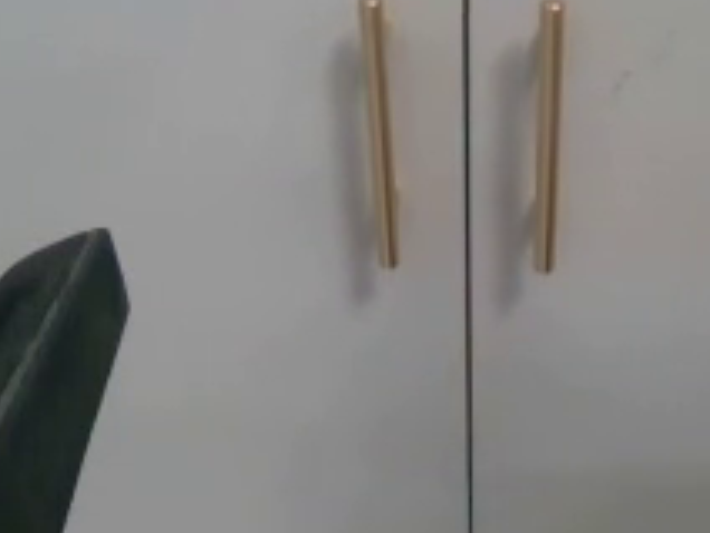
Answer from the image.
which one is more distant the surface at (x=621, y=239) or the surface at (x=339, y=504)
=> The surface at (x=339, y=504).
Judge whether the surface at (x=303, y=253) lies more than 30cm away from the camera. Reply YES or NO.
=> YES.
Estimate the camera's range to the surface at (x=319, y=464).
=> 67.3cm.
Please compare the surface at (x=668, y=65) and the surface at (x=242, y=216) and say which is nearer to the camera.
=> The surface at (x=668, y=65).
